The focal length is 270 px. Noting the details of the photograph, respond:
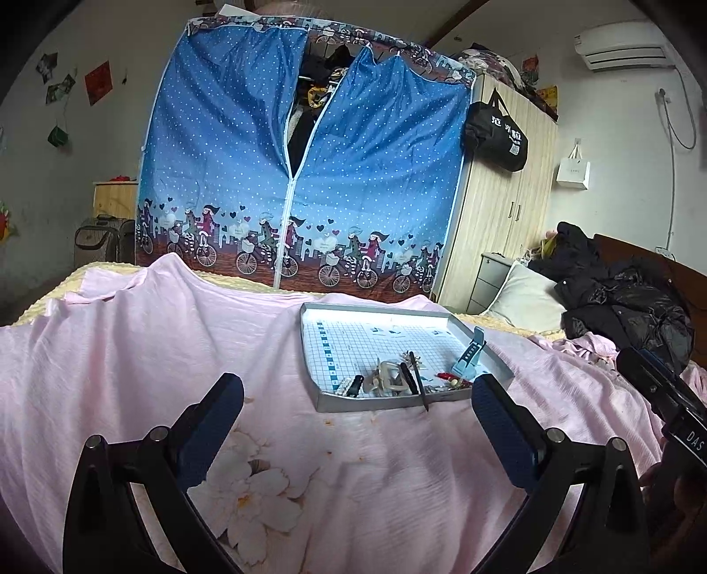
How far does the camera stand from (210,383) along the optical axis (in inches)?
10.90

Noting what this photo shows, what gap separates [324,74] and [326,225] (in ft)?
2.369

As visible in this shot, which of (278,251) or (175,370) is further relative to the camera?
(278,251)

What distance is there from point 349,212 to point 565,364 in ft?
3.122

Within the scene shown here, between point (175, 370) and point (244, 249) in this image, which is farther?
point (244, 249)

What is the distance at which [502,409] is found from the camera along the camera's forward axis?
0.078 m

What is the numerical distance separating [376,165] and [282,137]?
16.48 inches

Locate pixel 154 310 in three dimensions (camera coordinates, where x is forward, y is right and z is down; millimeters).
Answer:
(355, -328, 21)

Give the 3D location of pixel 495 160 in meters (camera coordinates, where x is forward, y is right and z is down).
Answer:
(1.099, 0.703, -0.689)

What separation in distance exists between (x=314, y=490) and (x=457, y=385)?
28.5cm

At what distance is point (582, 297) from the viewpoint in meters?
0.717

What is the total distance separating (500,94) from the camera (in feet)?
3.382

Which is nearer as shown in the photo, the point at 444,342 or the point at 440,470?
the point at 440,470

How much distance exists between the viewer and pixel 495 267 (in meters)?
1.279

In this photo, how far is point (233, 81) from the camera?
2.616 ft

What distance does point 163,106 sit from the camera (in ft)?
2.512

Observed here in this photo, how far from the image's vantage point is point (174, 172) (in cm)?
89.3

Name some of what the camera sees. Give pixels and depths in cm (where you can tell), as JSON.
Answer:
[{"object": "shallow grey tray", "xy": [309, 353]}, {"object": "black hair stick", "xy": [418, 378], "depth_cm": 36.5}, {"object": "pink sheet", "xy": [132, 353], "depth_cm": 25.2}, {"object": "light blue watch strap", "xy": [469, 356], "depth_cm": 41.5}, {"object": "pale clip", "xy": [385, 375], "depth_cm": 35.9}]
